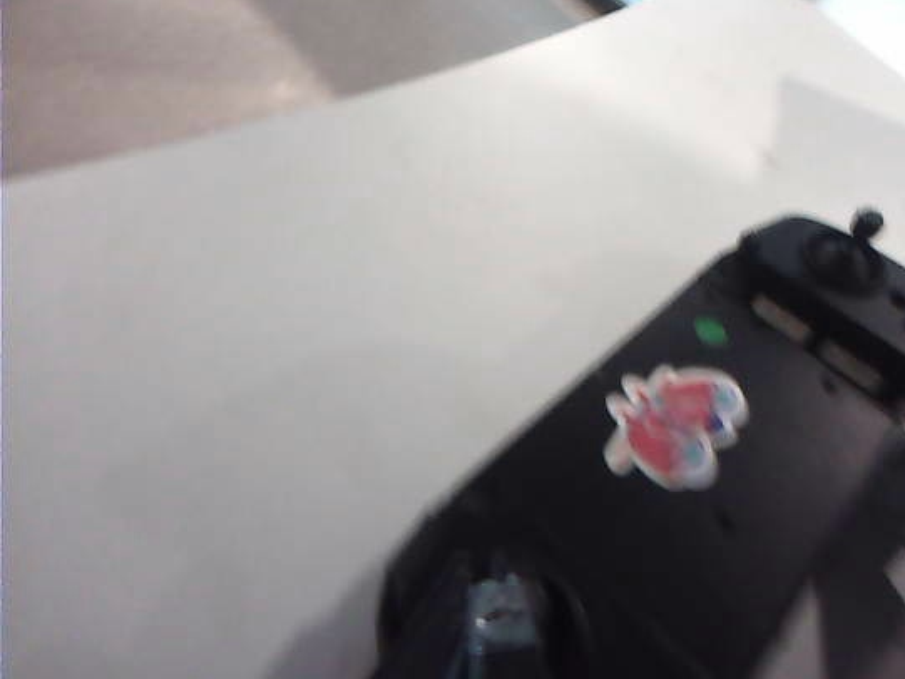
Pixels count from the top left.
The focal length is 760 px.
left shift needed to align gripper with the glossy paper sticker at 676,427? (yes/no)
No.
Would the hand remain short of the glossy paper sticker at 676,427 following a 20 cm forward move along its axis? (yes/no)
No.
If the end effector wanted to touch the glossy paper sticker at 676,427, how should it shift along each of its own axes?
Right by 4.5 cm, down by 6.6 cm, forward by 10.8 cm.
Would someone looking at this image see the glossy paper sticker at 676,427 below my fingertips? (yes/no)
No.
